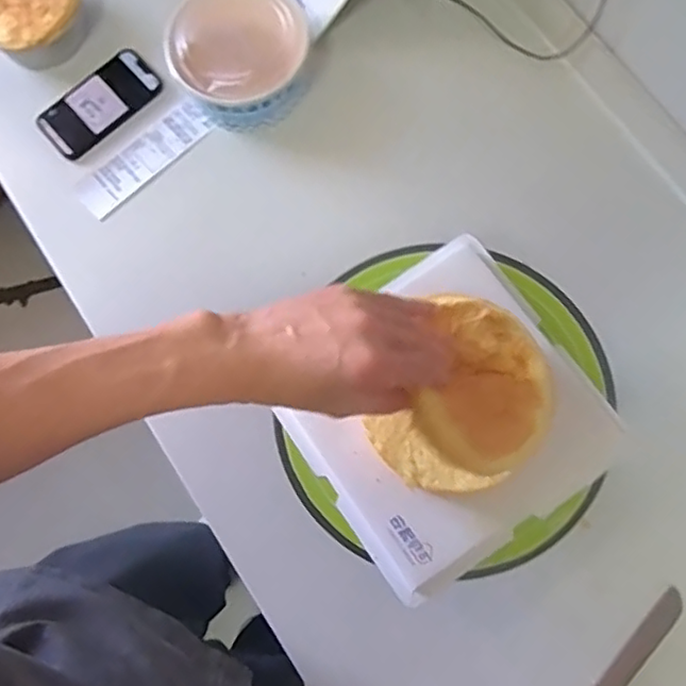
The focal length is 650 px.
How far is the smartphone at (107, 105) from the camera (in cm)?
77.8
